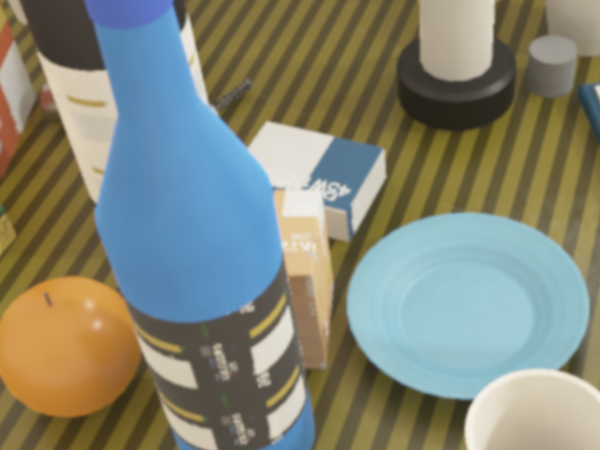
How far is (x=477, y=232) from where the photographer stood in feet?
2.081

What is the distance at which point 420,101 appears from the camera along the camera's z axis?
716 mm

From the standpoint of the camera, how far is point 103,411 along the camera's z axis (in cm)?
58.8

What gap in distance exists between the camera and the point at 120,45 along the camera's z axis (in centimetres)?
35.9

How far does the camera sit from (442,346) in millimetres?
587

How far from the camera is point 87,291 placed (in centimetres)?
56.1

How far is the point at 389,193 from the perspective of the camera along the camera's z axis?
2.260ft

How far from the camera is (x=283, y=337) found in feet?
1.549

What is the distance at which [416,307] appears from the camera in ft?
2.003
